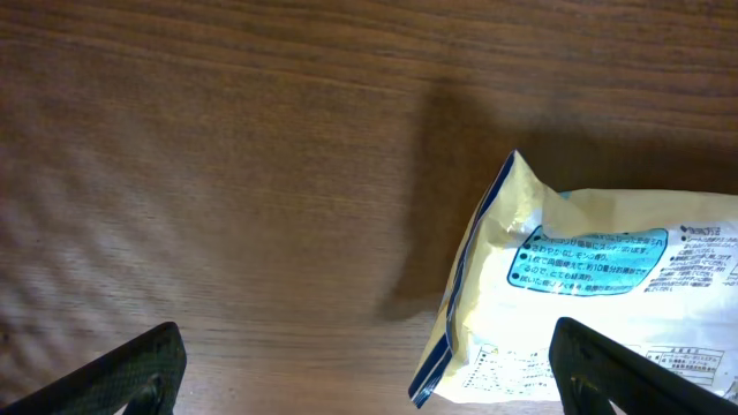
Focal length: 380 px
farthest of pixel (268,173) and pixel (279,382):
pixel (279,382)
depth to pixel (359,293):
208 mm
pixel (262,68) z distance from camera:
158 mm
distance camera to pixel (469,292):
160 mm
